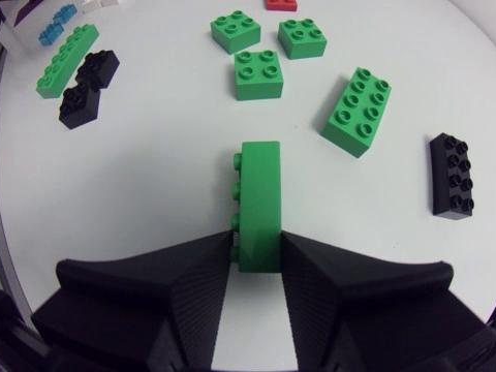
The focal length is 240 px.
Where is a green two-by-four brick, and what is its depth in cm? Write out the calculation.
Pixel: (257, 190)
Endpoints: (256, 143), (256, 272)
Apparent size = 272 - 143 = 129 px
Physical size: about 6.2 cm
Distance = focal length * physical size / apparent size = 240 * 6.2 / 129 = 11.5 cm
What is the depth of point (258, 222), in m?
0.106
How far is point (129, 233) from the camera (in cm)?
13.0
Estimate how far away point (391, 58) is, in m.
0.188
